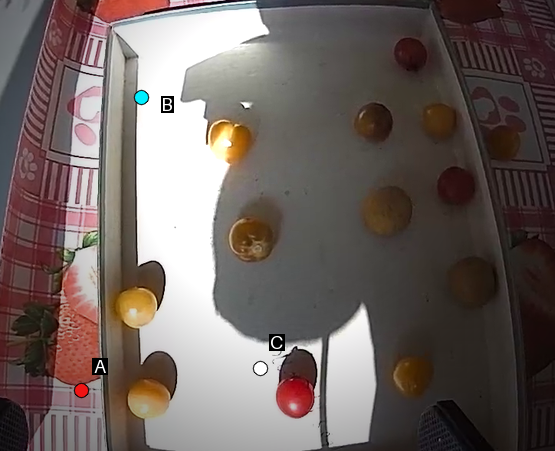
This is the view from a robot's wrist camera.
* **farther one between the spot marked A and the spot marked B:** the spot marked B
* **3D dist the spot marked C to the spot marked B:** 18.1 cm
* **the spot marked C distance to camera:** 23.8 cm
